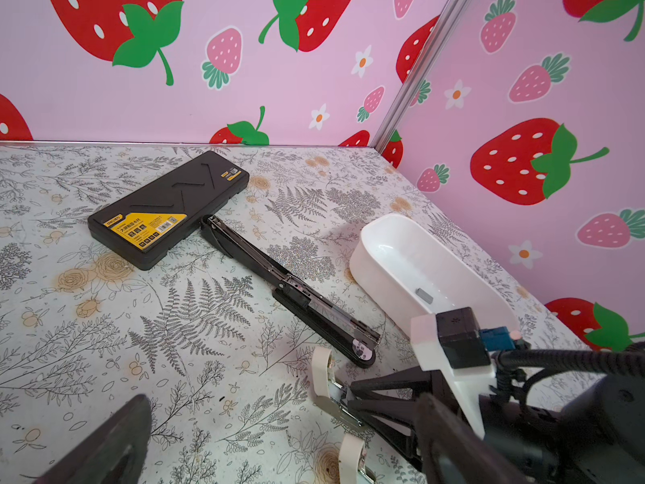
Q1. How far must you still advance to be level with the black case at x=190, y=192 (cm)?
A1. 34.1

Q2. Which way is the yellow label at x=141, y=229 from the fingertips, left or right, and how far (cm)? Use signs: + is right.
A2. -17.4

Q3. how far forward along the gripper's pointing direction is the yellow label at x=141, y=229 relative to the finger tips
(in cm)
A3. 25.3

